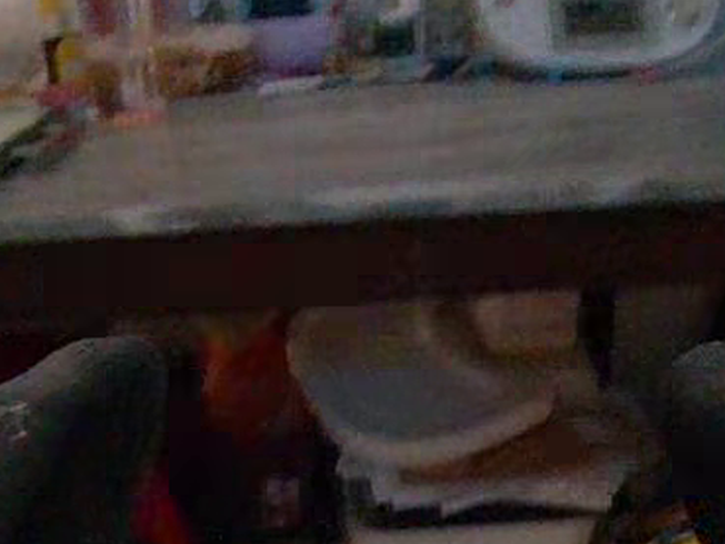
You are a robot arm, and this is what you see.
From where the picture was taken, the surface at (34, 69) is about 85.7 centimeters away.
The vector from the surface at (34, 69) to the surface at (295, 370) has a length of 47.1 centimeters.
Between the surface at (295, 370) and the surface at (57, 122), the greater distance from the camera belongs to the surface at (295, 370).
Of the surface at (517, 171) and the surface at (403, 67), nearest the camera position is the surface at (517, 171).
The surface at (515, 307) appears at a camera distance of 107.9 centimeters.
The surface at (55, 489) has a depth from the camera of 6.9 centimeters.
